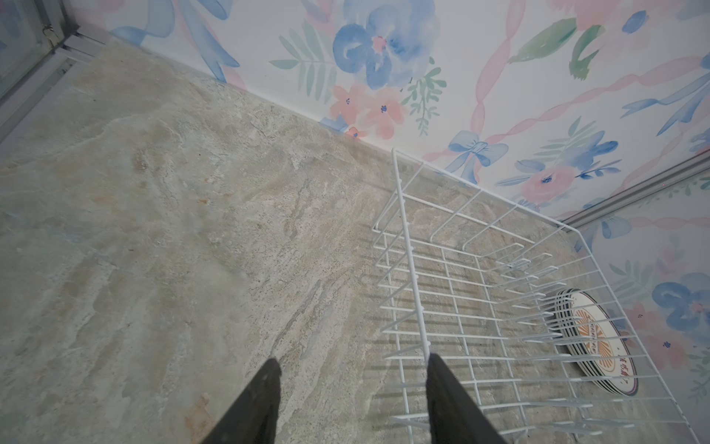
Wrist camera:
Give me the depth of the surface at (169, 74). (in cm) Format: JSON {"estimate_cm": 33.2}
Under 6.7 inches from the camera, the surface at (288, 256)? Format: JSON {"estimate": false}
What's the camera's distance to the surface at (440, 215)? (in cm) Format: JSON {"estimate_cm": 48.5}
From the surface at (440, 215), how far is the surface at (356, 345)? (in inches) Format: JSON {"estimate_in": 11.8}
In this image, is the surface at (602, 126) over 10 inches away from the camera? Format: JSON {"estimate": true}
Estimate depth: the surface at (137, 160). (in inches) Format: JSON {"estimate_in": 10.4}
